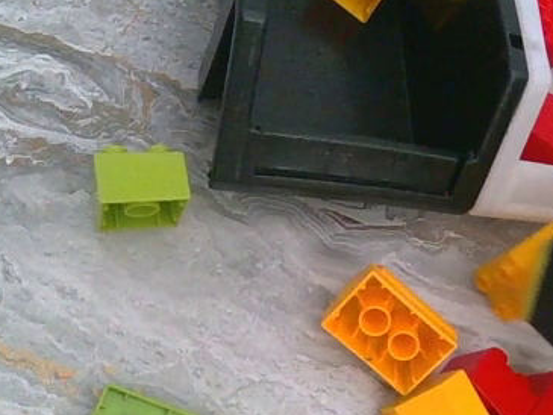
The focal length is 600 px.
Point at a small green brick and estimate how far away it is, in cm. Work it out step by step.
Location: (141, 187)
Endpoints: (97, 188), (188, 183)
Span in pixels = sqrt((188 - 97)^2 + (188 - 183)^2) = 91 px
Real span: about 3.1 cm
Depth = focal length * real span / span in pixels = 600 * 3.1 / 91 = 20.4 cm
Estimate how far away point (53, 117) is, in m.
0.237
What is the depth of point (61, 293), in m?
0.220
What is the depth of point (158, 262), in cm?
23.8
